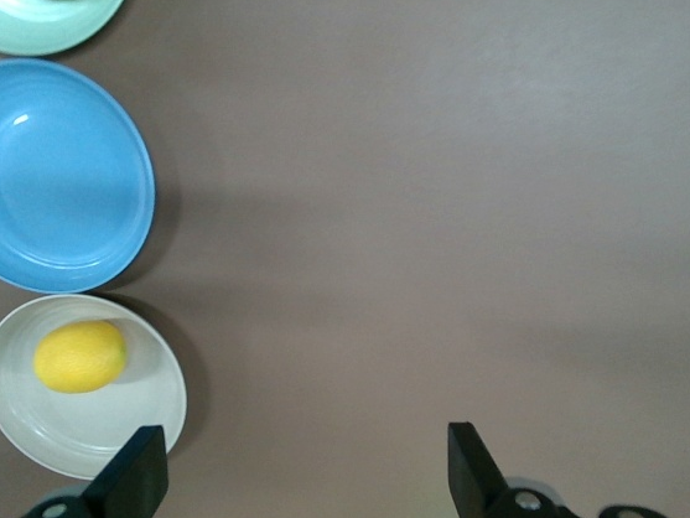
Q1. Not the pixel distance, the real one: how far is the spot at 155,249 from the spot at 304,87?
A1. roughly 19.9 cm

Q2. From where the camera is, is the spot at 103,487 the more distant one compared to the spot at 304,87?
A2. no

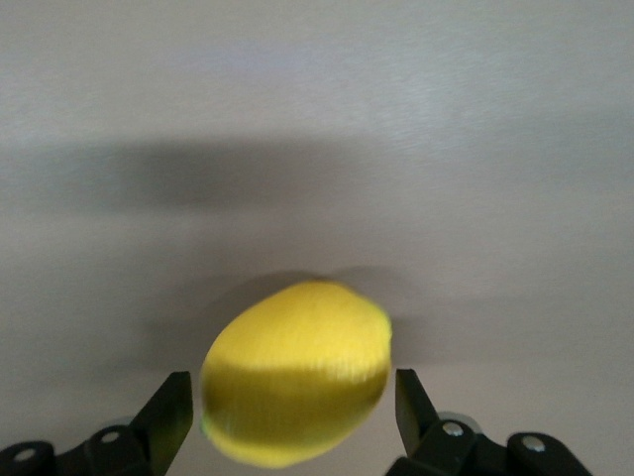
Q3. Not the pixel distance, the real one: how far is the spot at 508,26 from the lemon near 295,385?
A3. roughly 16.5 cm

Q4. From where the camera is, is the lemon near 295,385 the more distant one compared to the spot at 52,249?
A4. no

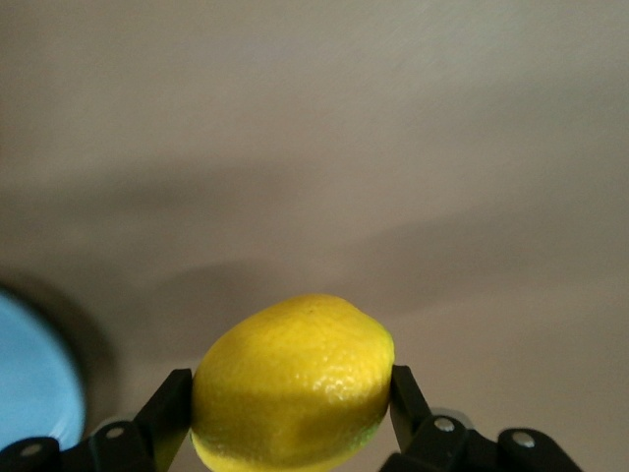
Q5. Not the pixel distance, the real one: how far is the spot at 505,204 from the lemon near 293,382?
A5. roughly 21.1 cm

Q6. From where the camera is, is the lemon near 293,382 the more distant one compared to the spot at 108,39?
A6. no

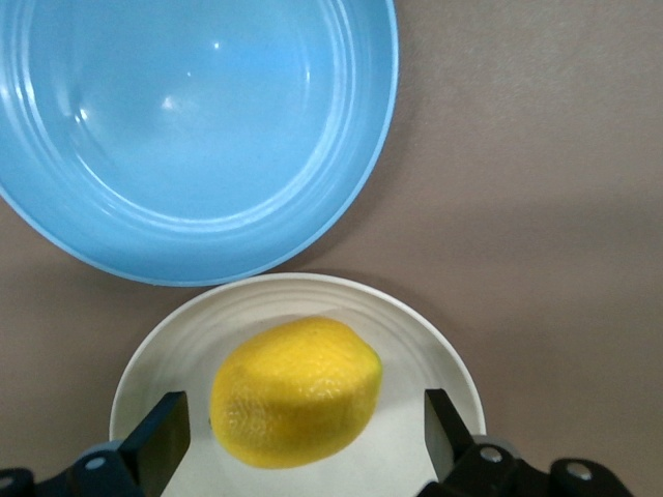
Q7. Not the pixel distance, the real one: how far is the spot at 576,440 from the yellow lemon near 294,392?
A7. roughly 18.0 cm

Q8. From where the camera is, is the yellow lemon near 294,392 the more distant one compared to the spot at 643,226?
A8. no

